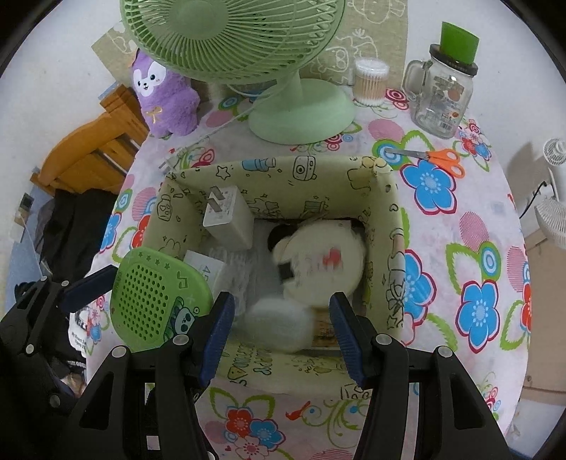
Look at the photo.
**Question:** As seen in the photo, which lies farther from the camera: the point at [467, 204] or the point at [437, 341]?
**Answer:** The point at [467, 204] sits farther back.

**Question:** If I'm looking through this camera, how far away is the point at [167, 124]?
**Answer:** Its depth is about 320 mm.

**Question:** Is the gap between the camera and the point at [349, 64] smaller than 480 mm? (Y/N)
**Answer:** Y.

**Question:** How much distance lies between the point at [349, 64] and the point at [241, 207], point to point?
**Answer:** Straight line: 346 mm.

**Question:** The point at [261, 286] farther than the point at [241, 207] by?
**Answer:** 33 mm.

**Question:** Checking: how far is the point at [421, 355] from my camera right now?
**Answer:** The point at [421, 355] sits about 63 mm away.

